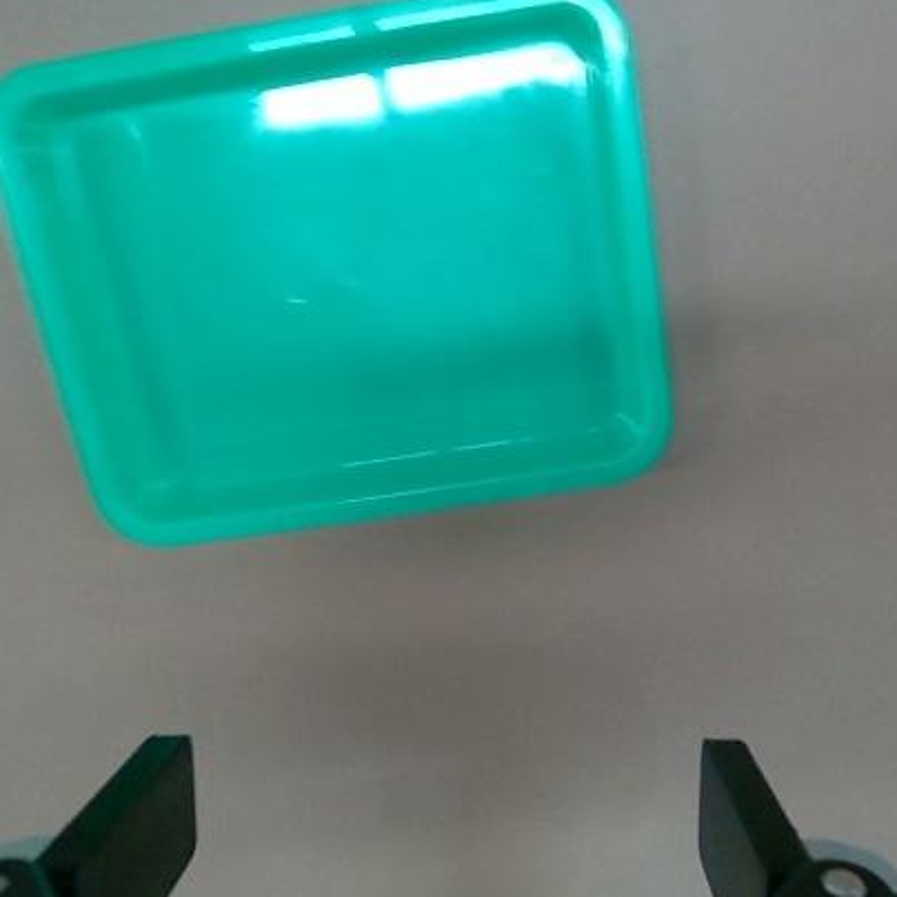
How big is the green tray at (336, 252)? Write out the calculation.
Real span ≈ 32.7 cm
Edge pixels: (39, 315), (649, 218)
Span in pixels = √((649 - 39)² + (315 - 218)²) = 618 px
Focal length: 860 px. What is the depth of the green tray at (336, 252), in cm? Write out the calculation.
Depth = focal length · real span / span in pixels = 860 · 32.7 / 618 = 45.5 cm
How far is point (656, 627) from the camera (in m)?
0.543
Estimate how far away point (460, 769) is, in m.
0.575
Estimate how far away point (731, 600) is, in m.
0.537
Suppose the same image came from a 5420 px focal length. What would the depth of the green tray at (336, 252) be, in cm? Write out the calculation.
Depth = focal length · real span / span in pixels = 5420 · 32.7 / 618 = 286.8 cm
